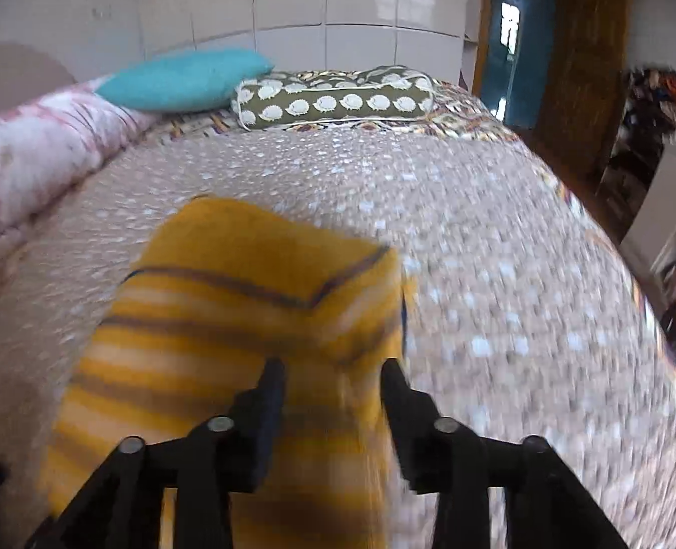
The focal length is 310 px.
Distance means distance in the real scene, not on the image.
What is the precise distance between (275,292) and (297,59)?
2097 millimetres

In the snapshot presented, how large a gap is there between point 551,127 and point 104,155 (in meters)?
3.492

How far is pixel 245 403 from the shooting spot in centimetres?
8.6

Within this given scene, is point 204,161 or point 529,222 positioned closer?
point 529,222

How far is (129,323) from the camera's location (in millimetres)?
151

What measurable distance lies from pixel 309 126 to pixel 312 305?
0.487 m

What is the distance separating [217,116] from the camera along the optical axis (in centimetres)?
70.4

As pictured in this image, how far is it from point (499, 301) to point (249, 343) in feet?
0.676

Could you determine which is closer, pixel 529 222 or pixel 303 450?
pixel 303 450

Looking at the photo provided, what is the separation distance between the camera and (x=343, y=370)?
151 millimetres

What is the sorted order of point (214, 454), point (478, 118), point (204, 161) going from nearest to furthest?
1. point (214, 454)
2. point (204, 161)
3. point (478, 118)

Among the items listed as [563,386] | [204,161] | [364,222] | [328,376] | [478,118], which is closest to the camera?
[328,376]

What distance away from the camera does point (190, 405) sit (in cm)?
12.3

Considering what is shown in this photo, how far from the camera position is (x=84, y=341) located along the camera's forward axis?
209 mm

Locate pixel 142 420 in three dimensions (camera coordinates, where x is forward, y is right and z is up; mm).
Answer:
(116, -95, -71)

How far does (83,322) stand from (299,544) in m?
0.280

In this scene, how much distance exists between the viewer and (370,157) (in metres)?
0.442

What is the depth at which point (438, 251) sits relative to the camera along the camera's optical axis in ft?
0.936

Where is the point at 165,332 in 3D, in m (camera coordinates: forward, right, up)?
(0.149, -0.095, -0.032)

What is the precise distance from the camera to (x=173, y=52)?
4.879ft

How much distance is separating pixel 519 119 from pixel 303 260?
358.4 centimetres

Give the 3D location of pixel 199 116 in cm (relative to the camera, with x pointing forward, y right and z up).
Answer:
(72.6, -39.0, 45.2)

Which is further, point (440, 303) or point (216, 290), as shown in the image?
point (440, 303)
